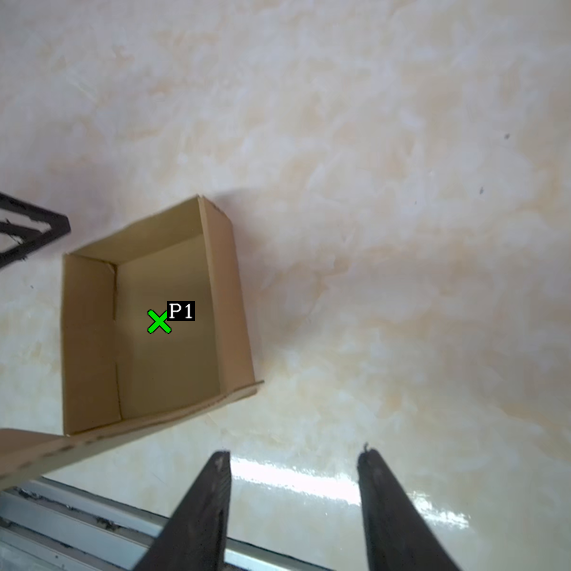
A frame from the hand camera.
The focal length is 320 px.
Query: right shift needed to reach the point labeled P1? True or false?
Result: false
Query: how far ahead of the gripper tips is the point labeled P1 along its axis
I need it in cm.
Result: 20.2 centimetres
